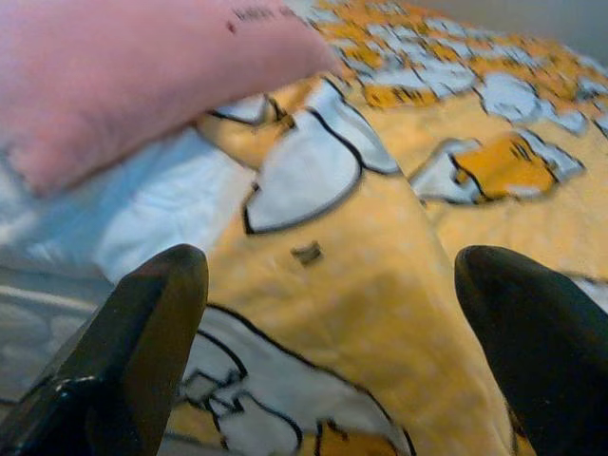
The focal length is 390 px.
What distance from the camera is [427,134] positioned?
1.585 ft

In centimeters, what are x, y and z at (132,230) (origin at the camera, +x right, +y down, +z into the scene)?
(-15.1, 0.4, 34.5)

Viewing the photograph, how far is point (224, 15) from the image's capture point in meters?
0.385

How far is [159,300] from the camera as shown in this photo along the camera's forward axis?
0.233 ft

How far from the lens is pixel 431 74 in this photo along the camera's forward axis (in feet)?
2.319

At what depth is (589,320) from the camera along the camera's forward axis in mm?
65

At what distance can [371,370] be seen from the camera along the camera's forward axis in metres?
0.314

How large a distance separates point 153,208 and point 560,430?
345mm

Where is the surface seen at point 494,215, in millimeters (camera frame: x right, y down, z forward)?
(188, -10, 377)

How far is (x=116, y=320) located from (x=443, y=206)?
0.347m

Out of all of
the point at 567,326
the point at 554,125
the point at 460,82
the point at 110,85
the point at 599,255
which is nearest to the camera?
the point at 567,326

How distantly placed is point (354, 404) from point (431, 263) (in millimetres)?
149

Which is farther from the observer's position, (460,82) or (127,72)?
(460,82)

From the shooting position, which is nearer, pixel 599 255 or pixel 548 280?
pixel 548 280

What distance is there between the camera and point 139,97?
322mm

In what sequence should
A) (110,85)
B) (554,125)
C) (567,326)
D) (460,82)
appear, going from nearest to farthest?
1. (567,326)
2. (110,85)
3. (554,125)
4. (460,82)

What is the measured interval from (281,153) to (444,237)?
0.162 meters

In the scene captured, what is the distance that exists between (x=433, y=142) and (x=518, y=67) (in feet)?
1.838

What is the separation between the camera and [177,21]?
353 millimetres

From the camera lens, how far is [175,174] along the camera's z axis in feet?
1.246

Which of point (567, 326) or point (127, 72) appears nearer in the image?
point (567, 326)

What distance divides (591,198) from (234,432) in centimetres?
46.0

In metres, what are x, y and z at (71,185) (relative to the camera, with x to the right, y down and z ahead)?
(-0.194, -0.034, 0.327)
